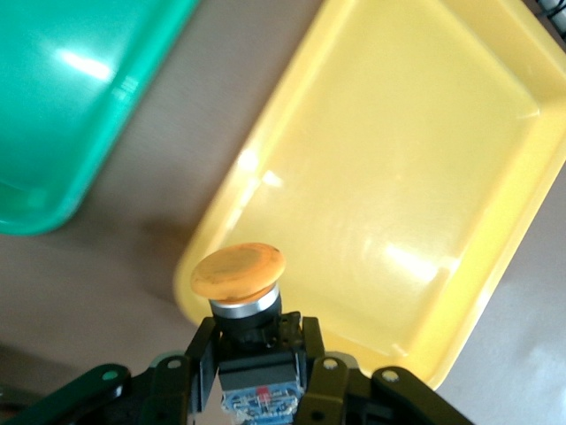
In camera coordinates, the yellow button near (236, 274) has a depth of 14 cm.
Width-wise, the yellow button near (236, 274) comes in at 4 cm.
